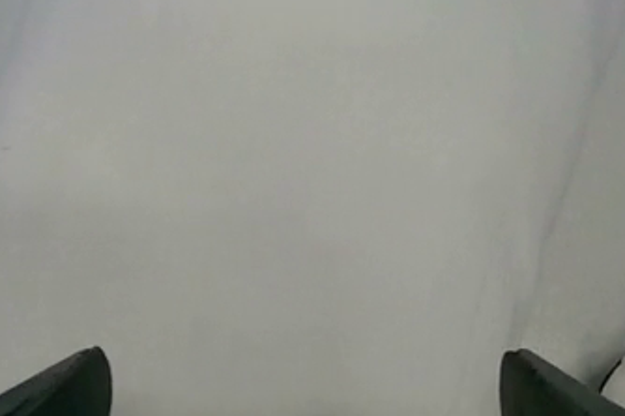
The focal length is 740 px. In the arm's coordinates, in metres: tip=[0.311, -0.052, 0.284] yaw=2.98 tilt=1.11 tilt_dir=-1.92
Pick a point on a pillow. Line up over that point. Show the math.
Pillow: at (221, 105)
Going straight down, the gripper lands at: (229, 377)
Error right in the image ≈ -0.006 m
Error up in the image ≈ 0.082 m
Image right, in the arm's axes = (cos(yaw), sin(yaw)) = (cos(2.98), sin(2.98)) = (-0.987, 0.161)
Image up, in the arm's axes = (-sin(yaw), cos(yaw)) = (-0.161, -0.987)
Move = error right × image right + error up × image up = -0.006 × (-0.987, 0.161) + 0.082 × (-0.161, -0.987) = (-0.007, -0.082) m
New position = tip + move = (0.311, -0.052) + (-0.007, -0.082) = (0.304, -0.134) m
Length of the move = √((-0.007)² + (-0.082)²) = 0.082 m
Lined up before the move (within 0.02 m)? 0.082 ≥ 0.02, so no
